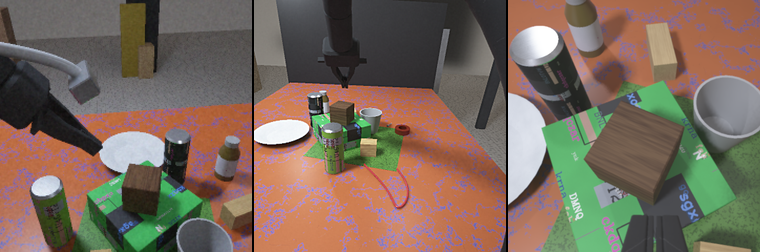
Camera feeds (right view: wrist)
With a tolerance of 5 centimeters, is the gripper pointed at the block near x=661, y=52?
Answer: no
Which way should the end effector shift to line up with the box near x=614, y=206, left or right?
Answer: left
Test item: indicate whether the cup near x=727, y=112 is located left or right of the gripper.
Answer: right
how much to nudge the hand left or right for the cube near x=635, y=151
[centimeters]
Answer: 1.5 to the left
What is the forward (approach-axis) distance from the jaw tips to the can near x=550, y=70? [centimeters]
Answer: 17.3
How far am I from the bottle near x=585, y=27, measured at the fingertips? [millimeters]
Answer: 337
